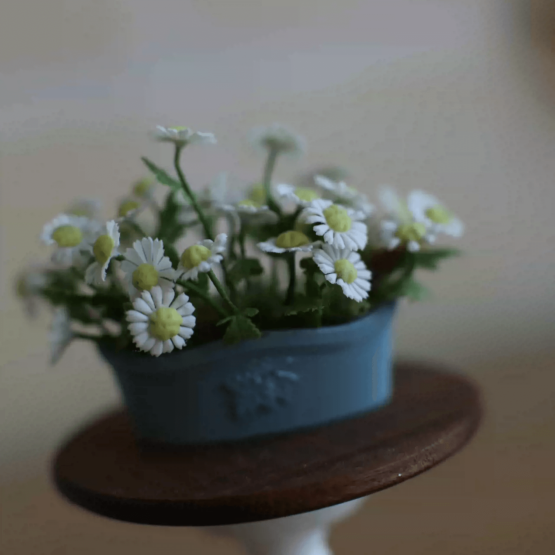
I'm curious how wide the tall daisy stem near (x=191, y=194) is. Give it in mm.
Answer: 1 mm.
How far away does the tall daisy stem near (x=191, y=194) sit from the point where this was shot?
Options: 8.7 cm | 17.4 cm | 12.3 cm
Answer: 12.3 cm
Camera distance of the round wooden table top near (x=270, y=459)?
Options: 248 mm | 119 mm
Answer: 119 mm
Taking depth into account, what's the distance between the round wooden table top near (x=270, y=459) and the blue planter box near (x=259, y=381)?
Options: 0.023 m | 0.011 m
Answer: 0.011 m
